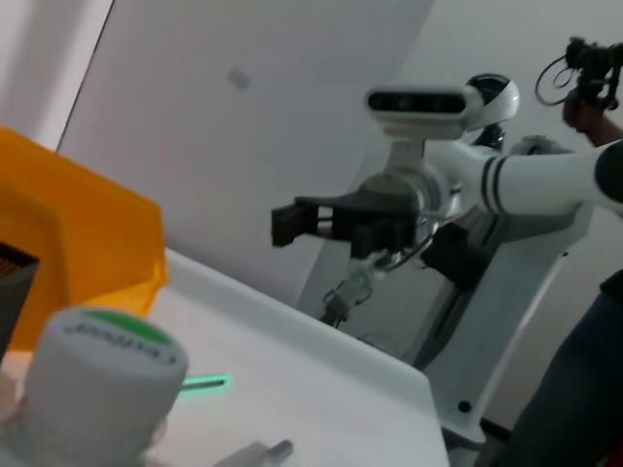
[request] camera to the bottle cap at (97,375) distance pls
A) 0.219 metres
B) 0.116 metres
[reply] B) 0.116 metres
[request] Check if pixel (466,45) is closer to camera than pixel (461,93).
A) Yes
B) No
[reply] B) No
[request] What is the depth value of pixel (19,291)?
A) 0.320 metres
B) 0.187 metres
C) 0.549 metres
[reply] A) 0.320 metres
[request] What's the camera's distance to pixel (118,53)?
A) 0.822 metres
B) 0.446 metres
[reply] A) 0.822 metres
[request] From the camera's point of view, which is nearer: pixel (37,285) or pixel (223,161)?
A) pixel (223,161)
B) pixel (37,285)
[reply] B) pixel (37,285)
[request] Estimate depth: pixel (384,53).
A) 0.415 metres
B) 0.212 metres
C) 0.810 metres
[reply] C) 0.810 metres
[request] Roughly how far is the bottle cap at (97,375) from pixel (384,53) in the actual scene?
A) 0.503 metres
B) 0.761 metres
[reply] B) 0.761 metres
